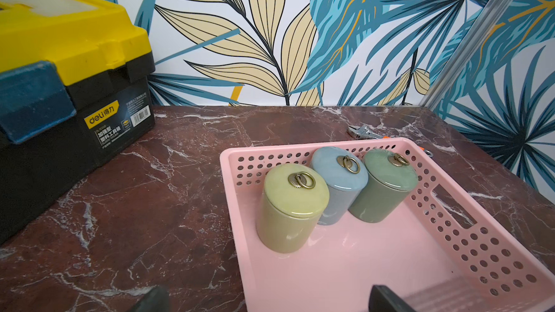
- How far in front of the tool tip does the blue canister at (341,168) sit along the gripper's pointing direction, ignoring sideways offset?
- approximately 188 millimeters
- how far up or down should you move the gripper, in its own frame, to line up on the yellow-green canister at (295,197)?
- down by 38 millimeters
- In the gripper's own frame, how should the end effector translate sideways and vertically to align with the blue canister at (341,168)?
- right by 96 millimeters and down by 30 millimeters
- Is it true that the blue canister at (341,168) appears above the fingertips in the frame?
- yes
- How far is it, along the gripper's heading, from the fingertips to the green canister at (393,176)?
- approximately 197 millimeters
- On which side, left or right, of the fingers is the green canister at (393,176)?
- right
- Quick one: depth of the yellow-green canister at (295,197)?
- approximately 233 millimeters
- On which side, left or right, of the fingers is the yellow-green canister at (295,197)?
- right
